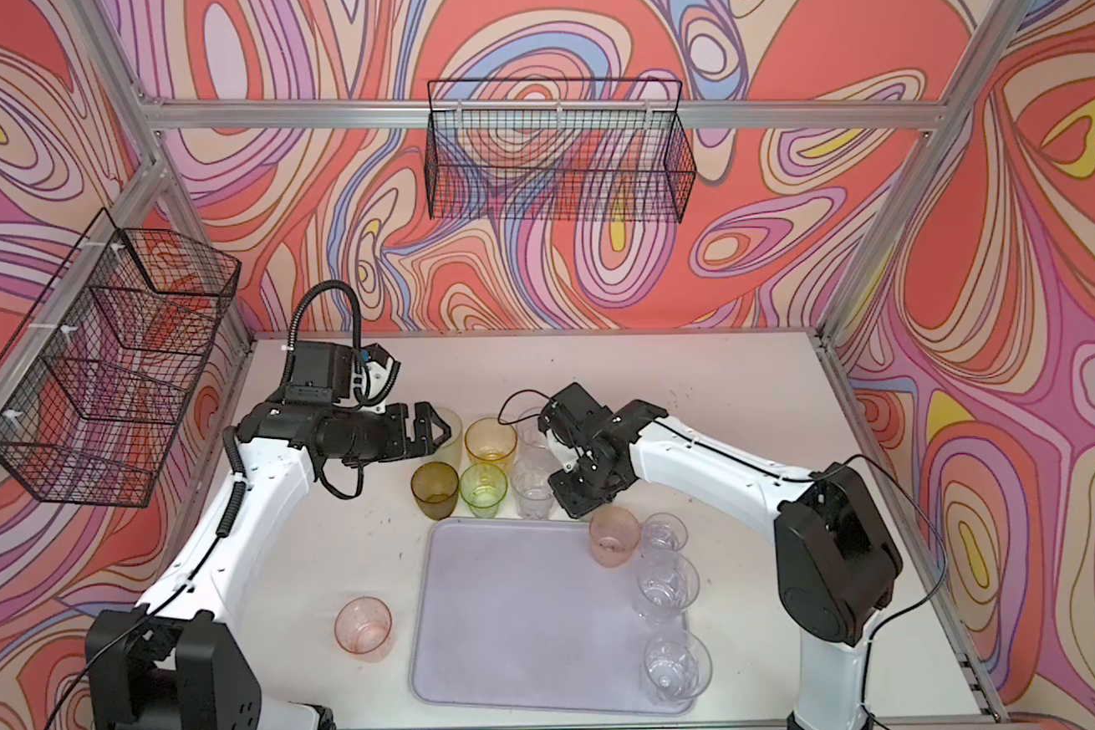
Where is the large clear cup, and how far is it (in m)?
(676, 669), 0.825 m
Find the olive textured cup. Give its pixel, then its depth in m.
(435, 484), 0.975 m
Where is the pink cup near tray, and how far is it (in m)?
(363, 627), 0.861 m
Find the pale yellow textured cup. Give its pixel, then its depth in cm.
(450, 451), 94.5 cm
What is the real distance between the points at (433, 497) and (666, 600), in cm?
38.6
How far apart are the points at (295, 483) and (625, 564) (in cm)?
54.3
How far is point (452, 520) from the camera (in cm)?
96.5
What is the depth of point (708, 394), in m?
1.136
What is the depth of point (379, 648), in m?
0.776
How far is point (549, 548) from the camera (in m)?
0.943
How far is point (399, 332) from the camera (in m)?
1.263
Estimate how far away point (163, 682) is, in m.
0.451
